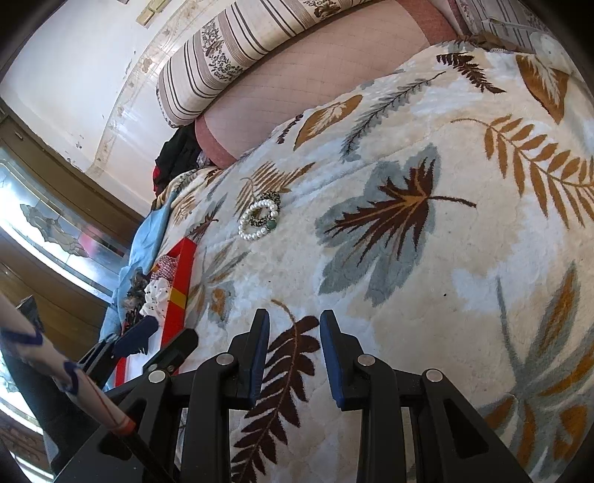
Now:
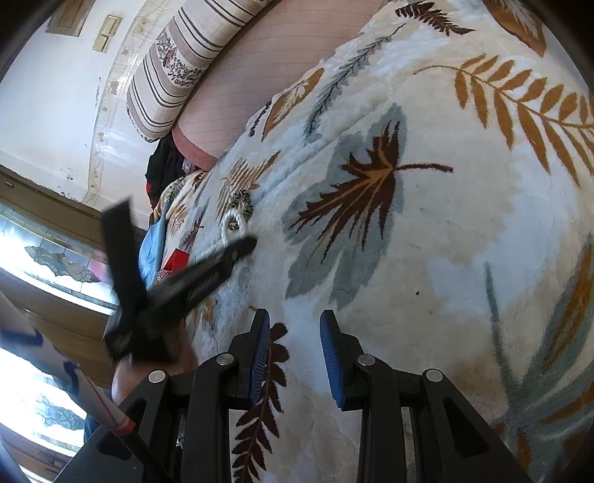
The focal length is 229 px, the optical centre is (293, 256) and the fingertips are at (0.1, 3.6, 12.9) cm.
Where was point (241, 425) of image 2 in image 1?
[251, 417]
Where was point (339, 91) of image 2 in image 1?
[379, 121]
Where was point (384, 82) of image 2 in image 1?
[422, 123]
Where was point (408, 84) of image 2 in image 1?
[444, 130]
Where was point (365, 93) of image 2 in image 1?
[404, 128]
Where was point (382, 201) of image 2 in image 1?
[416, 222]
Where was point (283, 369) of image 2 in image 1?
[312, 358]
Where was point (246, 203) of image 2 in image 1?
[276, 204]
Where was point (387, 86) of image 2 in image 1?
[426, 127]
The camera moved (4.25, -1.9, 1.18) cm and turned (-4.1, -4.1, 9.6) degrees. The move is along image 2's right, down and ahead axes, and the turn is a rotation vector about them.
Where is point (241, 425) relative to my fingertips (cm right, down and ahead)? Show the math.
Same point in image 1: (251, 417)
Lens distortion: too large to triangulate
Estimated depth ~ 15.2 cm
Right of the camera ~ -4.4 cm
Down from the camera ~ 14.3 cm
Offset = (right, down, depth) - fingertips = (-4.4, 14.3, 15.2) - (0.1, 3.6, 12.9) = (-4.5, 10.7, 2.3) cm
Between the fingers? no
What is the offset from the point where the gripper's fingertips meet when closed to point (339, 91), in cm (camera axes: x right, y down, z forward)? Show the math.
Same point in image 1: (379, 121)
Lens distortion: too large to triangulate
Estimated depth ~ 21.5 cm
Right of the camera ~ 5.5 cm
Down from the camera ~ -19.7 cm
Offset = (right, down, depth) - fingertips = (5.5, -19.7, 21.5) - (0.1, 3.6, 12.9) = (5.4, -23.3, 8.6) cm
Between the fingers? no
